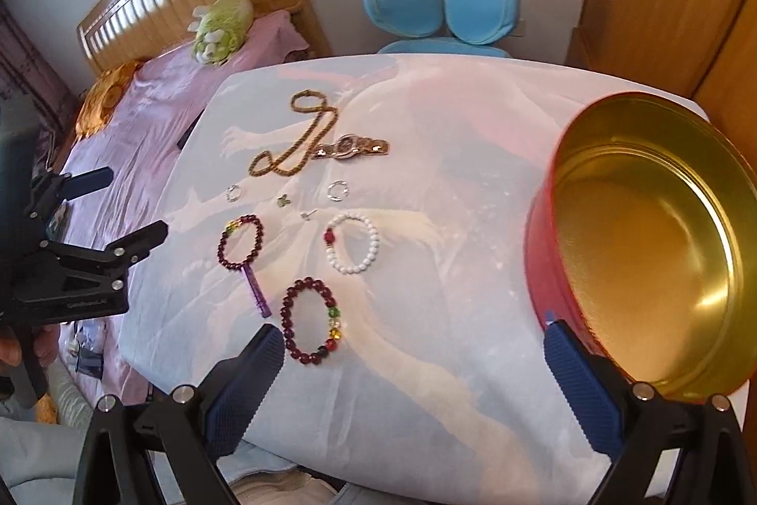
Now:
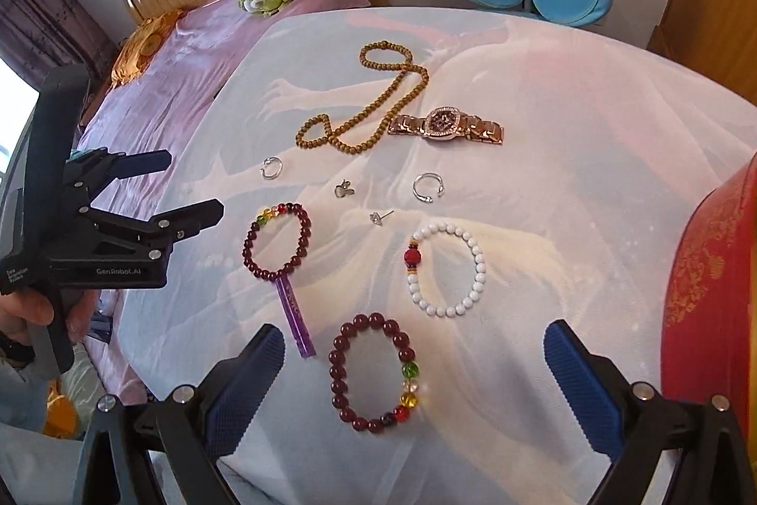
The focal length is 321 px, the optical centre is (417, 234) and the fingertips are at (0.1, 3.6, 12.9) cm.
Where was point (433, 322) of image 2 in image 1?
[346, 278]
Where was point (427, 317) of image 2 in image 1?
[341, 275]
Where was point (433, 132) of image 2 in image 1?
[339, 153]
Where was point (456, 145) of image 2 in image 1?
[356, 159]
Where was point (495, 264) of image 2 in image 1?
[385, 234]
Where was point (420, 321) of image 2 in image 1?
[337, 278]
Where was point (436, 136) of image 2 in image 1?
[342, 156]
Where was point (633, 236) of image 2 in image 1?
[490, 201]
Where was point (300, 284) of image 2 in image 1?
[258, 268]
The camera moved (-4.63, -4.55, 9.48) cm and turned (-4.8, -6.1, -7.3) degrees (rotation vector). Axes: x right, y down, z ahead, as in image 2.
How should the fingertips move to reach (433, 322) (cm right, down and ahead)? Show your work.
In image 1: (346, 278)
Lens distortion: small
Without the rotation = (346, 278) rotated by (4.8, 6.1, 7.3) degrees = (378, 243)
Disparity in y = 243 - 322 = -79 px
Pixels from centre = 243 - 234 = 9 px
Depth = (focal length × move down - pixels from centre × move ahead) / disparity = (321 × (-4.55) - 9 × 9.48) / (-79) = (-1460.55 - 85.32) / (-79) = -1545.87 / (-79) = 19.6 cm
Right of the camera ≈ 1.1 cm
Down from the camera ≈ 5.5 cm
Offset = (right, down, depth) - fingertips = (1.1, 5.5, 19.6) - (0.1, 3.6, 12.9) = (1.0, 1.9, 6.7) cm
Is that point where the fingertips would close? no
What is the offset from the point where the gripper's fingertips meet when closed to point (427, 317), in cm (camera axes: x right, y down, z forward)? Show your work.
In image 1: (341, 275)
Lens distortion: small
Without the rotation = (341, 275) rotated by (4.8, 6.1, 7.3) degrees = (374, 240)
Disparity in y = 240 - 317 = -77 px
Pixels from centre = 240 - 234 = 6 px
Depth = (focal length × move down - pixels from centre × move ahead) / disparity = (321 × (-4.55) - 6 × 9.48) / (-77) = (-1460.55 - 56.88) / (-77) = -1517.43 / (-77) = 19.7 cm
Right of the camera = (x - centre x) × depth / focal length = (427 - 417) × 19.7 / 321 = 0.6 cm
Down from the camera = (y - centre y) × depth / focal length = (317 - 234) × 19.7 / 321 = 5.1 cm
Offset = (right, down, depth) - fingertips = (0.6, 5.1, 19.7) - (0.1, 3.6, 12.9) = (0.5, 1.5, 6.8) cm
Is that point where the fingertips would close? no
